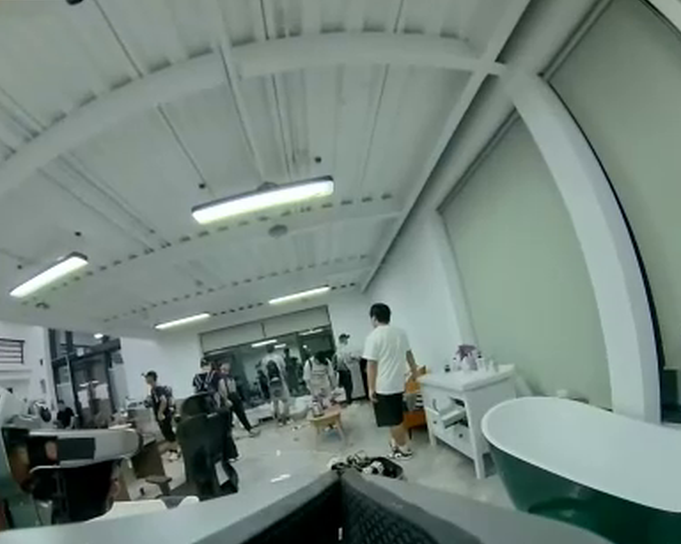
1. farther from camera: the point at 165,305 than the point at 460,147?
yes
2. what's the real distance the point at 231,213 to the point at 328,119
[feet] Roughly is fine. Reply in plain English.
3 feet
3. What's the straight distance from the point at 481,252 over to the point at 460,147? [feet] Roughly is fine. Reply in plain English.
Around 3 feet.
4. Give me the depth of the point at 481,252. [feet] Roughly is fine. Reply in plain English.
Depth: 8 feet.
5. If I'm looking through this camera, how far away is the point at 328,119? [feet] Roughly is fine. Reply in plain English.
Its depth is about 7 feet.
